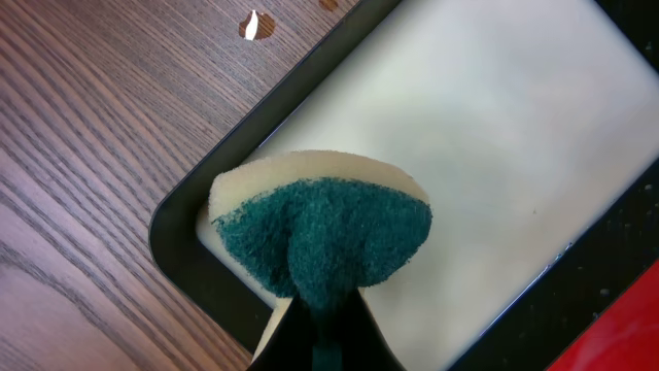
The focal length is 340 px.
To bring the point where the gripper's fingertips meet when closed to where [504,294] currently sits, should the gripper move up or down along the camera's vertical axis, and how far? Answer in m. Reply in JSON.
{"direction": "down", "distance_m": 0.030}

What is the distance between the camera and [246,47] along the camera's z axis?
18.4cm

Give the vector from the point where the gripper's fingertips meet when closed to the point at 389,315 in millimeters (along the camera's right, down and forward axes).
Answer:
(36, 42, 101)

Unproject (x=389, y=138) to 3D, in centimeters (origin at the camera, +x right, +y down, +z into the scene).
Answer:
(3.4, -2.7, 18.9)

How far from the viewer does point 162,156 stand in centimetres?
18.6

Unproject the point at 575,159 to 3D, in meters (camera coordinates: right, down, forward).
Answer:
(0.144, -0.016, 0.194)

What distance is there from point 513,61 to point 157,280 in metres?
0.238

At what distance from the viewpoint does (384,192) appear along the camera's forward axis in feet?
0.276

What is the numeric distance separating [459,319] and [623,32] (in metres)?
0.191

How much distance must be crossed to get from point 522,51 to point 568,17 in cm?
3.3

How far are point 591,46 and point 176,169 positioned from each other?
0.246 meters

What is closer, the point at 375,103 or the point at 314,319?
the point at 314,319

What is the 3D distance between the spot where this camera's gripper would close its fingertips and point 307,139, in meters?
0.109

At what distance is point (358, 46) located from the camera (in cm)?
18.4

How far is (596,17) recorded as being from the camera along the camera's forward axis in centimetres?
18.9

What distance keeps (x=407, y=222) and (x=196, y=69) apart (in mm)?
154

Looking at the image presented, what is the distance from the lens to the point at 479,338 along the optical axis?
0.649 ft

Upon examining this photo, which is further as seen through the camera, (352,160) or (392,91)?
(392,91)

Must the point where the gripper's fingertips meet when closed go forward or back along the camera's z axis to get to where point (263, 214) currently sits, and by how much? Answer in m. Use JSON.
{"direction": "back", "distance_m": 0.017}

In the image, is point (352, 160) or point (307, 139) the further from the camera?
point (307, 139)

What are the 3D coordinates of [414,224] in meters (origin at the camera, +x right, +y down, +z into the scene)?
(0.022, 0.010, 0.088)

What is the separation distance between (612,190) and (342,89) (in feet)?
0.558

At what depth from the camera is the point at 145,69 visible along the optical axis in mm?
183

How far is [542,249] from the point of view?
19.6 centimetres

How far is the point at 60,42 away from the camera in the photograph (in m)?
0.180
